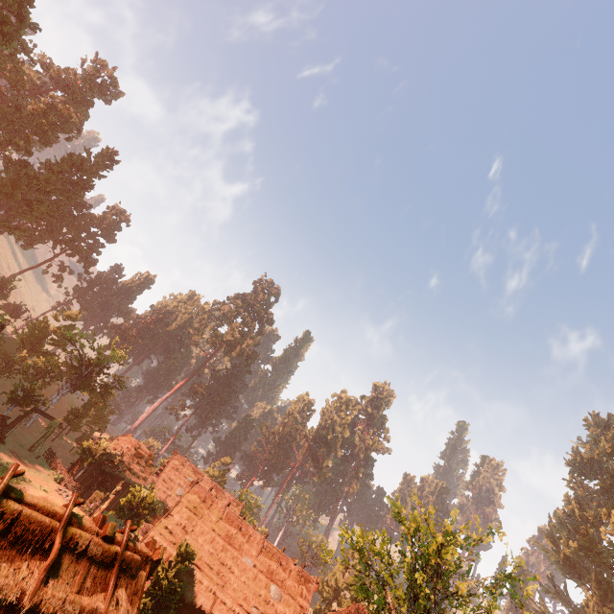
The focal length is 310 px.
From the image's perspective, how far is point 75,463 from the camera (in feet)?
111

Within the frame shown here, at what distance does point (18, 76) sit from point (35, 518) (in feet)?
214

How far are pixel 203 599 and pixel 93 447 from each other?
834 inches

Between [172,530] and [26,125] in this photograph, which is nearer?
[172,530]

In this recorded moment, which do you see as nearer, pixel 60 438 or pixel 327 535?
pixel 60 438

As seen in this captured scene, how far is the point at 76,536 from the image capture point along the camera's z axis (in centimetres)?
770

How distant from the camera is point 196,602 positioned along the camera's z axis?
1947cm

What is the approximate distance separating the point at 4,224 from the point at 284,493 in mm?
78352

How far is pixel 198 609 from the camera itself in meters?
19.6

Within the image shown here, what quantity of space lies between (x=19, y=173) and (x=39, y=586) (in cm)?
6130

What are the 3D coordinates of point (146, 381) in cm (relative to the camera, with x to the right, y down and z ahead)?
(-4014, 1857, 7669)

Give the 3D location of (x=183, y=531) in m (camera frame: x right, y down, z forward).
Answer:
(-9.04, 16.50, 22.52)

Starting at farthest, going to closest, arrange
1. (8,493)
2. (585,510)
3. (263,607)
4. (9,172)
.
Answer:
(585,510) → (9,172) → (263,607) → (8,493)

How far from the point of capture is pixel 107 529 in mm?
8391

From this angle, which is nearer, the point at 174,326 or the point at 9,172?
the point at 9,172

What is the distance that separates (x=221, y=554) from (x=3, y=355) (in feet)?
142

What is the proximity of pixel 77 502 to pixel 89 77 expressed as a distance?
238 ft

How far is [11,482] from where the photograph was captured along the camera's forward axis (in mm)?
24062

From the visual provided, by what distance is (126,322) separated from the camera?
228 ft

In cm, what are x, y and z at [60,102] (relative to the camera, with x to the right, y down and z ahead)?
(-4326, -3601, 5397)

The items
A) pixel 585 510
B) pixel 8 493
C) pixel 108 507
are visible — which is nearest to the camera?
pixel 8 493

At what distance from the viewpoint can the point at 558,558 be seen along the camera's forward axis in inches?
2506

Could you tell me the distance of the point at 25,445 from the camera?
3303 cm
